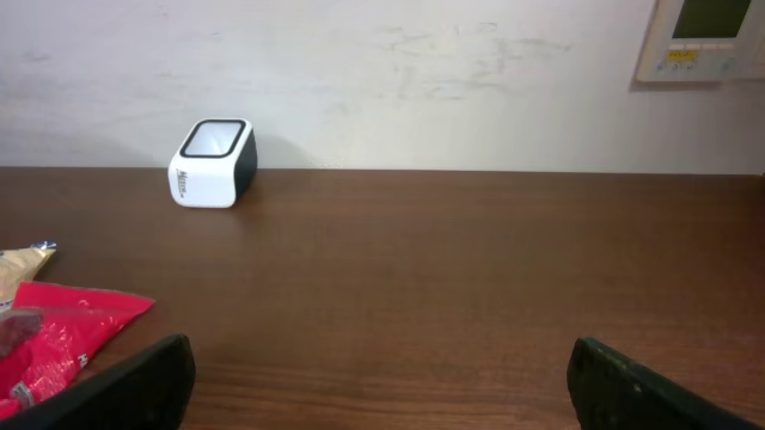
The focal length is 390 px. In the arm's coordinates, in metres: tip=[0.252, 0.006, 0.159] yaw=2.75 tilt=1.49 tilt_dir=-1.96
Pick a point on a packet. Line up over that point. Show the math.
Packet: pixel (69, 318)
Where the gripper would land: below the picture
Offset right in the picture ~ -0.246 m
Offset up in the picture ~ 0.155 m
Picture right, in the arm's axes = (cos(yaw), sin(yaw)) = (cos(2.75), sin(2.75)) = (-0.924, 0.382)
Picture up, in the arm's axes = (-sin(yaw), cos(yaw)) = (-0.382, -0.924)
Move = offset right * picture right + offset up * picture up = -0.246 * (-0.924, 0.382) + 0.155 * (-0.382, -0.924) = (0.168, -0.237) m
Goal = tip + move = (0.252, 0.006) + (0.168, -0.237) = (0.420, -0.231) m
Length of the move = sqrt(0.168**2 + (-0.237)**2) = 0.291 m
Lined up already (within 0.02 m)? 0.291 >= 0.02, so no
